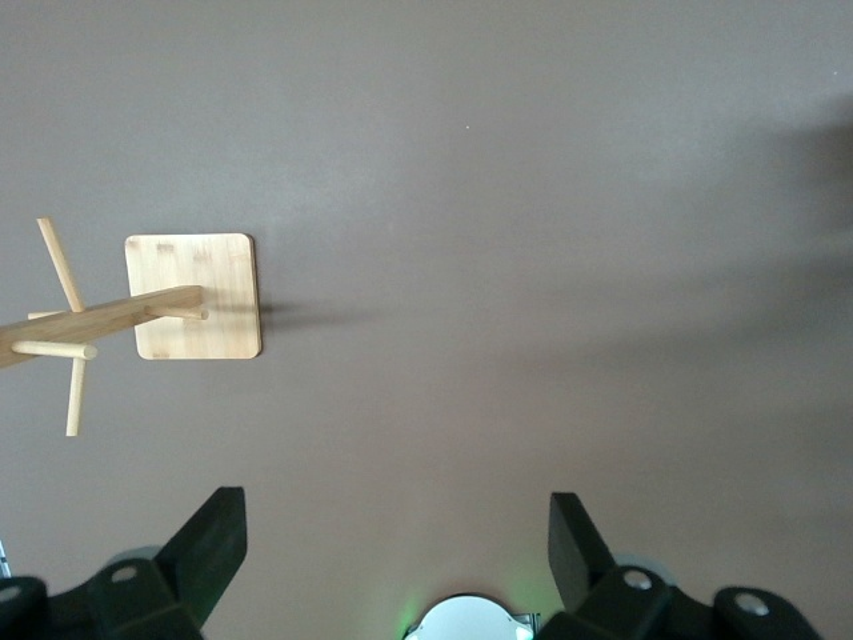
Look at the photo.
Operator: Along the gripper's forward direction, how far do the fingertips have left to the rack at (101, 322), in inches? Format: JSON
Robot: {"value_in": 11.3}
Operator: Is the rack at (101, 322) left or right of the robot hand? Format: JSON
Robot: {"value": "left"}
